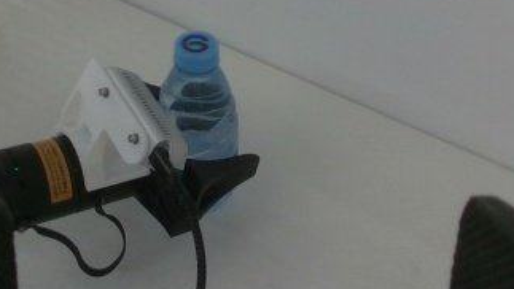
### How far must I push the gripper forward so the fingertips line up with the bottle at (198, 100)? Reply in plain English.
The gripper's remaining advance to be level with the bottle at (198, 100) is 357 mm.

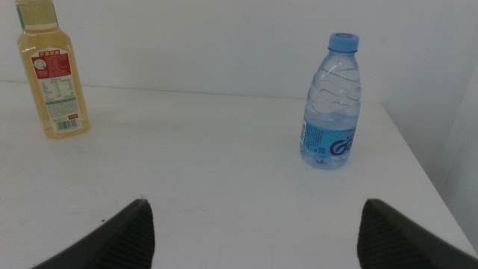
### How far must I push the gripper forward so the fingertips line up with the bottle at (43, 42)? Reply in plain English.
The gripper's remaining advance to be level with the bottle at (43, 42) is 326 mm.

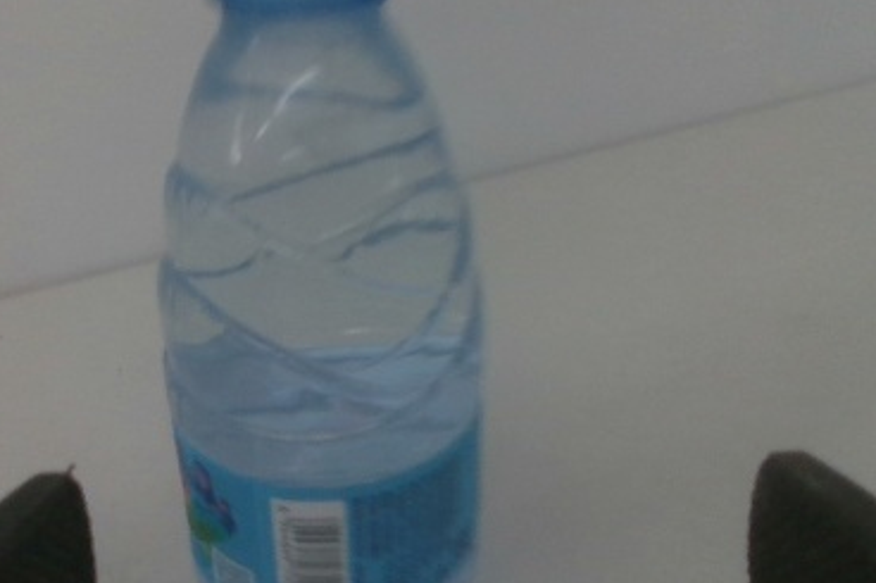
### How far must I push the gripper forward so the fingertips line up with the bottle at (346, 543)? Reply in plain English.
The gripper's remaining advance to be level with the bottle at (346, 543) is 81 mm.

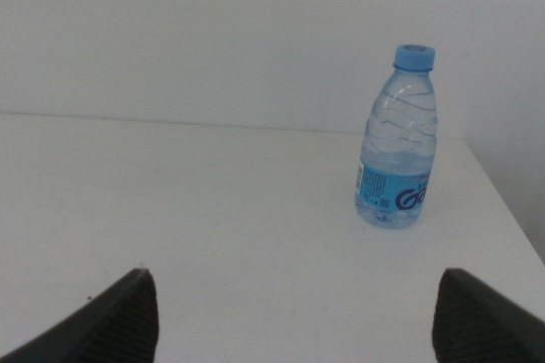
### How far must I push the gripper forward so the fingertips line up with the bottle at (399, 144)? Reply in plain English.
The gripper's remaining advance to be level with the bottle at (399, 144) is 275 mm.

